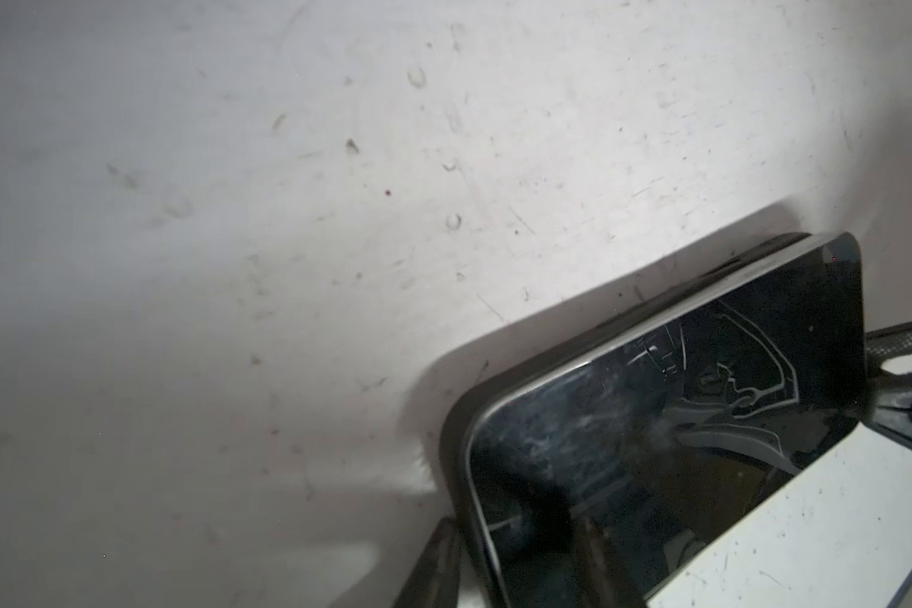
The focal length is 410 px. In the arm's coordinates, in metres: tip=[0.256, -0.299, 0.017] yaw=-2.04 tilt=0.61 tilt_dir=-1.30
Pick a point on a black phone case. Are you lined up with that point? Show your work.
Black phone case: at (456, 431)
Where the gripper would land if lowered vertically: (511, 541)
Error right in the image: about -0.013 m
Error up in the image: about 0.026 m
Image right, in the arm's axes = (cos(yaw), sin(yaw)) = (cos(-2.04), sin(-2.04)) = (-0.452, -0.892)
Image up, in the arm's axes = (-sin(yaw), cos(yaw)) = (0.892, -0.452)
Move = error right * image right + error up * image up = -0.013 * (-0.452, -0.892) + 0.026 * (0.892, -0.452) = (0.029, 0.000) m
Goal = tip + move = (0.256, -0.299) + (0.029, 0.000) = (0.285, -0.299) m
Length of the move = sqrt(0.029^2 + 0.000^2) = 0.029 m
Lined up (within 0.02 m)? 0.029 >= 0.02, so no
